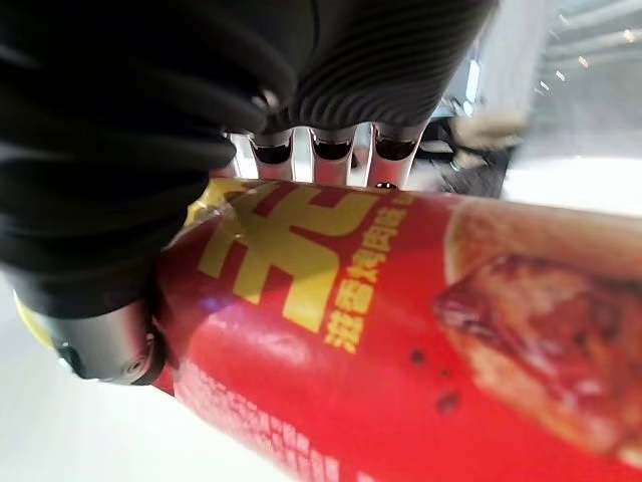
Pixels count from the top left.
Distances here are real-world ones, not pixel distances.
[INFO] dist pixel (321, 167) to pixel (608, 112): 35 cm
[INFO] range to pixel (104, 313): 7 cm
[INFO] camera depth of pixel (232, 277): 7 cm
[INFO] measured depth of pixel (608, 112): 31 cm
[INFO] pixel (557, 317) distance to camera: 5 cm
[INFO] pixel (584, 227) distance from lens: 6 cm
